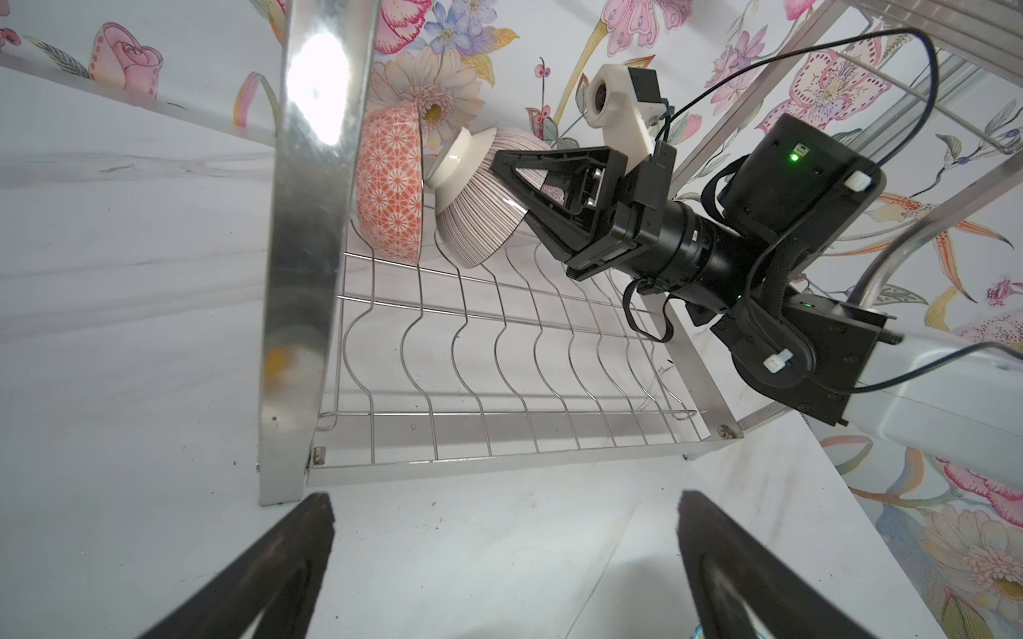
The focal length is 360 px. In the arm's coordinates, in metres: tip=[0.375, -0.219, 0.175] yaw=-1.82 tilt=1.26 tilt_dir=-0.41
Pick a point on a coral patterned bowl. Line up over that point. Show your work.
Coral patterned bowl: at (389, 180)
Going straight down, the gripper lands at: (375, 597)
Error right in the picture ~ -0.064 m (measured in the arm's xy plane; from this camera angle, the point appears right of the landing spot)
Error up in the picture ~ 0.194 m
Picture right, in the arm's axes = (cos(yaw), sin(yaw)) = (cos(-1.82), sin(-1.82)) = (-0.247, -0.969)
Picture up, in the arm's axes = (-sin(yaw), cos(yaw)) = (0.969, -0.247)
Move = error right * picture right + error up * picture up = -0.064 * (-0.247, -0.969) + 0.194 * (0.969, -0.247) = (0.204, 0.014) m
Goal = tip + move = (0.375, -0.219) + (0.204, 0.014) = (0.579, -0.205) m
Distance to move = sqrt(0.204**2 + 0.014**2) = 0.204 m
Lined up before the move (within 0.02 m)? 0.204 >= 0.02, so no
